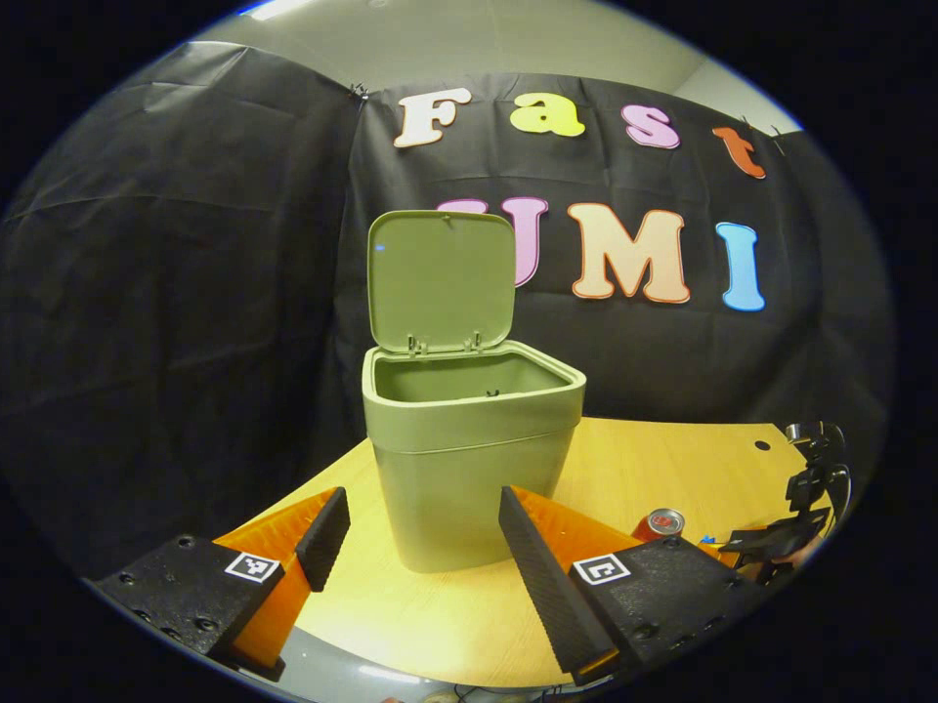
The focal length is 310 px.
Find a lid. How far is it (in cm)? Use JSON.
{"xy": [438, 252], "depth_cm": 33.7}
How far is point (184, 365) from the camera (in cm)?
47.9
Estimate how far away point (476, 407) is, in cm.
19.6
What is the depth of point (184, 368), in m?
0.479
